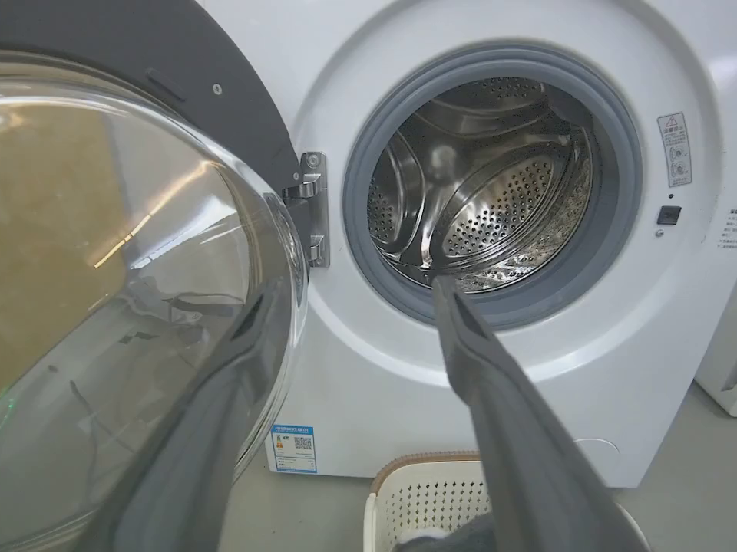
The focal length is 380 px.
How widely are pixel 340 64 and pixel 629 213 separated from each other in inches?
14.24

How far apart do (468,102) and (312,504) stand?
29.99 inches

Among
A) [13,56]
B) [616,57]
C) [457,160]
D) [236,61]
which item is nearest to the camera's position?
[13,56]

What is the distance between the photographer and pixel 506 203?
77.3cm

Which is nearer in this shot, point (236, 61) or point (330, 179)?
point (236, 61)

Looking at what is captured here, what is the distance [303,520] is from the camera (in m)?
0.58

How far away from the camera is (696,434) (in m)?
0.72

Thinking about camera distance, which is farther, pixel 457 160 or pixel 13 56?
pixel 457 160

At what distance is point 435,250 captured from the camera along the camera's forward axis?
2.794ft

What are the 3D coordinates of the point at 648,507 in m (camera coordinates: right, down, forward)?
(0.457, 0.380, 0.595)

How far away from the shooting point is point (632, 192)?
0.41m

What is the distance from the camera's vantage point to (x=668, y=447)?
69.7cm

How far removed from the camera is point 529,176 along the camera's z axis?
75.3 cm

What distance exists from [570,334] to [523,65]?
335mm

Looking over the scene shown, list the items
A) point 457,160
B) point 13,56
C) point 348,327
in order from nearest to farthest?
point 13,56, point 348,327, point 457,160

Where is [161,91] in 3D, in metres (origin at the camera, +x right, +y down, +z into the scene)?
(-0.133, -0.118, 0.231)

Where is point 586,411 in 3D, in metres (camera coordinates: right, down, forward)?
(0.307, 0.191, 0.524)

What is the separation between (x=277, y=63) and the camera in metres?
0.36

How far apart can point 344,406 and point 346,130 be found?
14.95 inches

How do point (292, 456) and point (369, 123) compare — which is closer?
point (369, 123)

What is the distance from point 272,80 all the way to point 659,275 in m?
0.50

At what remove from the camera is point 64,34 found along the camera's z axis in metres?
0.20

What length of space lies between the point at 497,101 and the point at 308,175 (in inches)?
18.49
